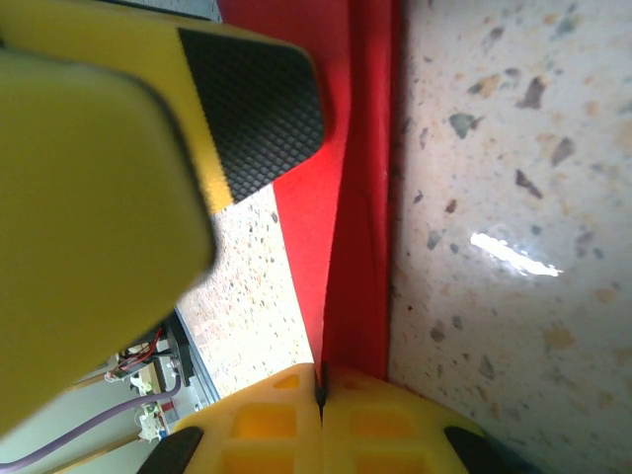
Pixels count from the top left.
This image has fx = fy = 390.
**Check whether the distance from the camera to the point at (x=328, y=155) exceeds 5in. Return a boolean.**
False

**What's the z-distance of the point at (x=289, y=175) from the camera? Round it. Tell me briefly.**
I'd say 3in.

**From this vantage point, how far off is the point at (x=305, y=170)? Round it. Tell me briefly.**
3in or so.

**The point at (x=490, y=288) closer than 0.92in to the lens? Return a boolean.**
False

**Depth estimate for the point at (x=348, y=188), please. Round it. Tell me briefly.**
I'd say 3in.

